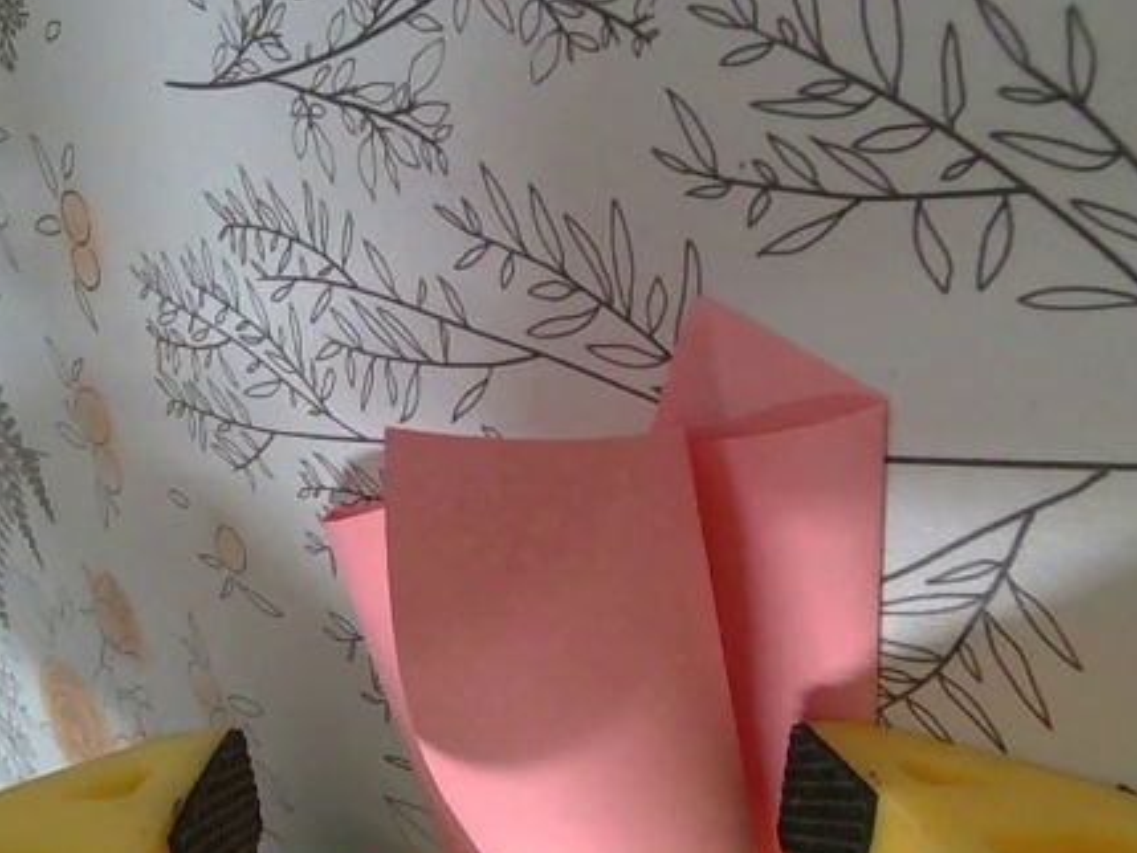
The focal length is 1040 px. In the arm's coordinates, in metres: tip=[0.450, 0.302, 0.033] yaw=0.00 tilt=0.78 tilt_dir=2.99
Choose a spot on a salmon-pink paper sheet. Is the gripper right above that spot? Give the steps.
Salmon-pink paper sheet: pixel (602, 623)
Going straight down, the gripper lands at: (527, 772)
Offset right in the picture ≈ 0.006 m
Offset up in the picture ≈ 0.017 m
Picture right, in the arm's axes = (cos(yaw), sin(yaw)) = (cos(0.00), sin(0.00)) = (1.000, 0.000)
Picture up, in the arm's axes = (-sin(yaw), cos(yaw)) = (0.000, 1.000)
Move = offset right × picture right + offset up × picture up = 0.006 × (1.000, 0.000) + 0.017 × (0.000, 1.000) = (0.006, 0.017) m
Target = tip + move = (0.450, 0.302) + (0.006, 0.017) = (0.456, 0.319) m
Length of the move = √(0.006² + 0.017²) = 0.018 m
Lined up (within 0.02 m)? 0.018 < 0.02, so yes
